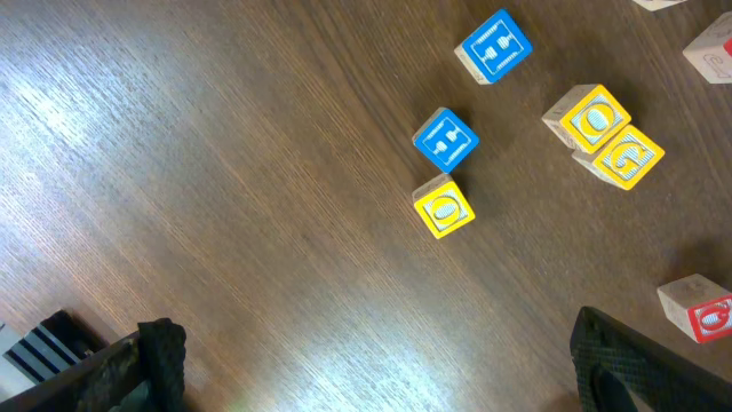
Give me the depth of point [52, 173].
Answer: Roughly 29.6 cm
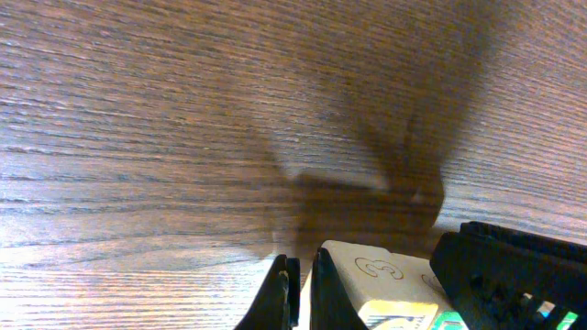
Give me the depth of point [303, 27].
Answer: Roughly 8.4 cm
